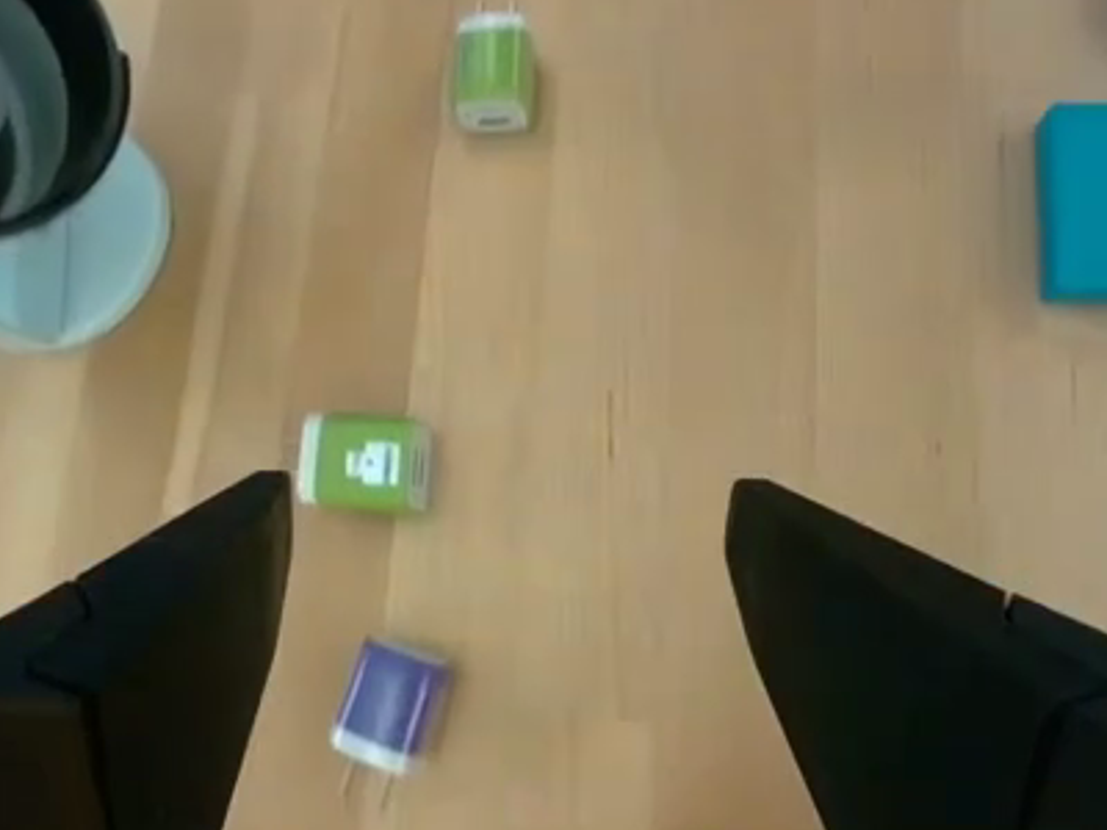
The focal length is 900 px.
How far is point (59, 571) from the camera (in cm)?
35.2
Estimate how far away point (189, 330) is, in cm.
36.5
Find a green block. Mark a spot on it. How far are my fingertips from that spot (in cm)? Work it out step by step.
Where the fingertips would meet: at (506, 514), depth ≈ 11.0 cm
Green block: at (363, 449), depth ≈ 29.6 cm
Forward = object depth - fingertip depth = 29.6 - 11.0 = 18.6 cm
Right of the fingertips ≈ -3.0 cm
Down from the fingertips ≈ 1.1 cm
Distance = √(forward² + right² + down²) = √(18.6² + (-3.0)² + 1.1²) = 18.9 cm
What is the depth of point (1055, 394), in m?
0.274
